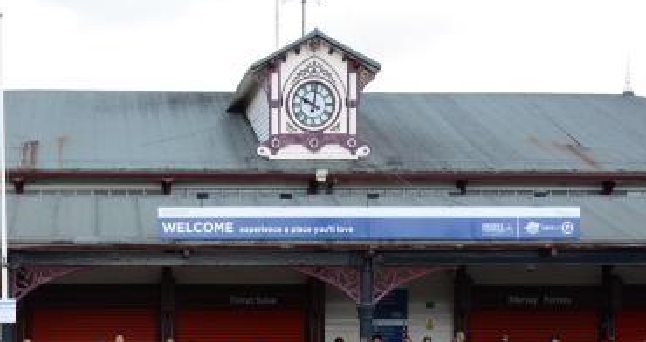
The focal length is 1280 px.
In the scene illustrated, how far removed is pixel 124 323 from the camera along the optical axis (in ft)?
89.6

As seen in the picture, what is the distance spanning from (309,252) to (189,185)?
6.11 m

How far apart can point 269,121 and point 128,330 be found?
581cm

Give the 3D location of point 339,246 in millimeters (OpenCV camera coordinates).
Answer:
(299, 1372, 23125)

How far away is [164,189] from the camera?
28436mm

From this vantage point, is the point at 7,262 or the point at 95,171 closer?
the point at 7,262

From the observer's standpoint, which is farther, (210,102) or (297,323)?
(210,102)

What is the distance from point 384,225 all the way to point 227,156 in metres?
6.99

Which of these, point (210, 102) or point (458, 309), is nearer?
point (458, 309)

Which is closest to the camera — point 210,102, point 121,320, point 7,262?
point 7,262

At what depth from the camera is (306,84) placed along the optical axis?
2941 cm

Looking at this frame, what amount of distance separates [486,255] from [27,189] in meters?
10.6

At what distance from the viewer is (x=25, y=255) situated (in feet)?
73.8

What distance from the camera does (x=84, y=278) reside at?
27146mm

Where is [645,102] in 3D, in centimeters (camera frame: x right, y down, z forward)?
(894, -191, 3613)

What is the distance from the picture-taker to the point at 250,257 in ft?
76.3

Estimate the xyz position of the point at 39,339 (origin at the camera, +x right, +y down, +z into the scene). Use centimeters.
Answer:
(-607, 361, 2705)

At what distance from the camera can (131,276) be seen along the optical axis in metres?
27.2

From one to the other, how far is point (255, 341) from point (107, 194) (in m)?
4.63

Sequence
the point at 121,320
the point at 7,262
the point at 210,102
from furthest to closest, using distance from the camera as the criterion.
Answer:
the point at 210,102 > the point at 121,320 > the point at 7,262

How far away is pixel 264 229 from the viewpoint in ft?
75.0

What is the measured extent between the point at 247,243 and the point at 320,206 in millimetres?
1797

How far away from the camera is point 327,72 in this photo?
29537mm
